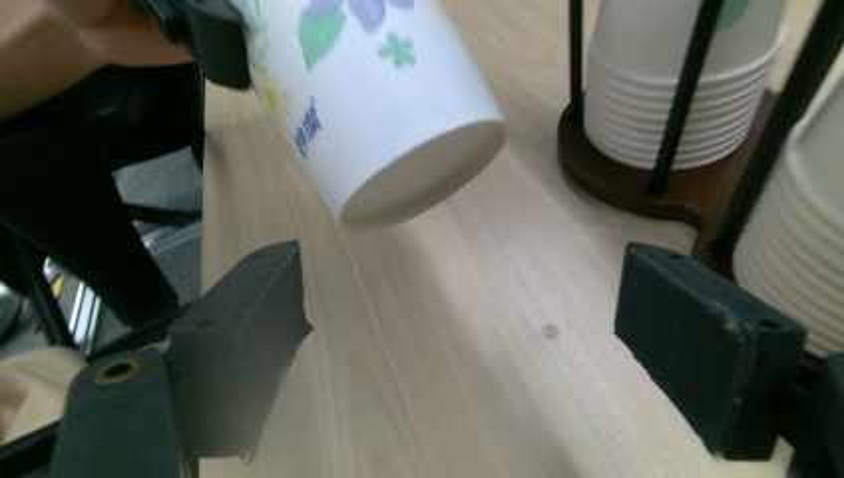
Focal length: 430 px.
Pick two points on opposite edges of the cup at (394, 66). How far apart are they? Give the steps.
Actual span ≈ 4.9 cm
Edge pixels: (285, 132), (454, 31)
Apparent span = √((454 - 285)² + (132 - 31)²) = 197 px
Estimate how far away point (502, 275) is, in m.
0.196
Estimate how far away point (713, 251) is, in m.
0.167
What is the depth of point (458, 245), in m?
0.213
